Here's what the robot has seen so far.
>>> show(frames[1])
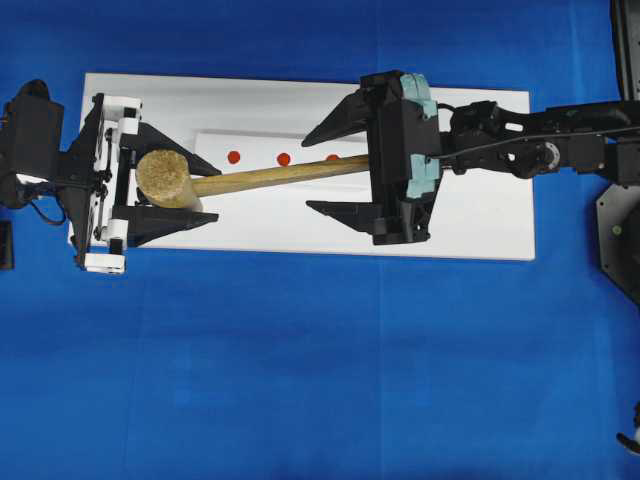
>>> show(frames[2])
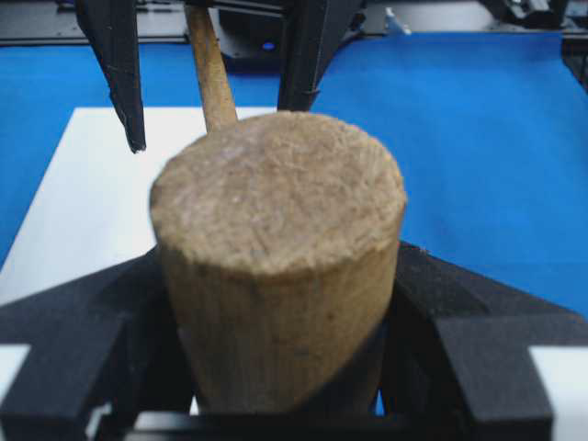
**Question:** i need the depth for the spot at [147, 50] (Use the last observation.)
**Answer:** 0.658 metres.

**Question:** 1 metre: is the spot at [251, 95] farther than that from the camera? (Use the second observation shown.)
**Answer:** No.

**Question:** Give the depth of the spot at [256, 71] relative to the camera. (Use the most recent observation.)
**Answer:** 0.625 metres.

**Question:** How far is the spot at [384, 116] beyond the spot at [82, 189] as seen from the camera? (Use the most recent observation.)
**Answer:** 0.077 metres.

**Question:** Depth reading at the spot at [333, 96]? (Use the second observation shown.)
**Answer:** 0.593 metres.

